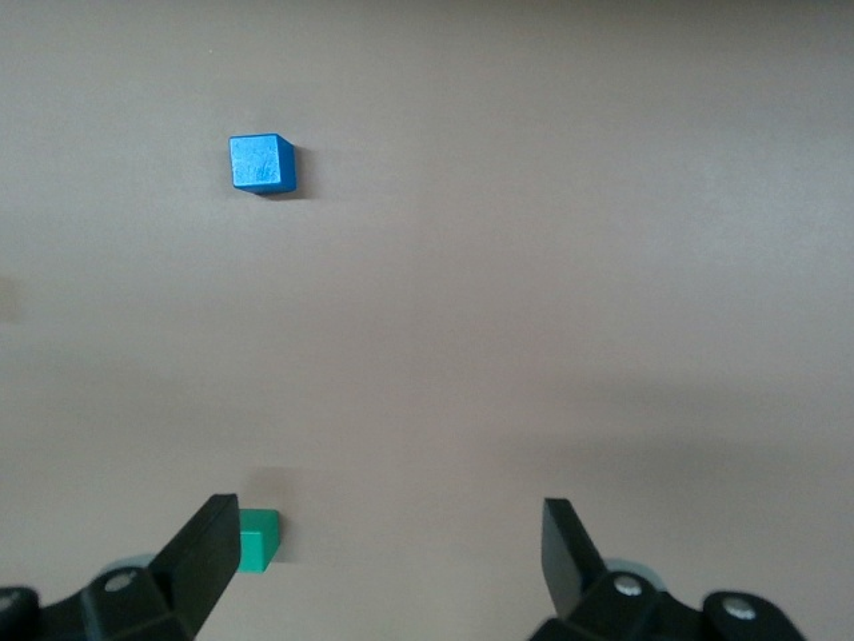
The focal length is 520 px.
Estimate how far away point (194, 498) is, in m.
0.604
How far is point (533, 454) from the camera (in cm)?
57.9
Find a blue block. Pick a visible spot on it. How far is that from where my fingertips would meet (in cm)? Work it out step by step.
Where the fingertips would meet: at (396, 510), depth ≈ 16.4 cm
Blue block: at (262, 156), depth ≈ 50.0 cm
Ahead = object depth - fingertip depth = 50.0 - 16.4 = 33.6 cm
Right of the fingertips ≈ -15.3 cm
Down from the fingertips ≈ -22.1 cm
Distance = √(ahead² + right² + down²) = √(33.6² + (-15.3)² + (-22.1)²) = 43.0 cm
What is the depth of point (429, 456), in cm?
58.5
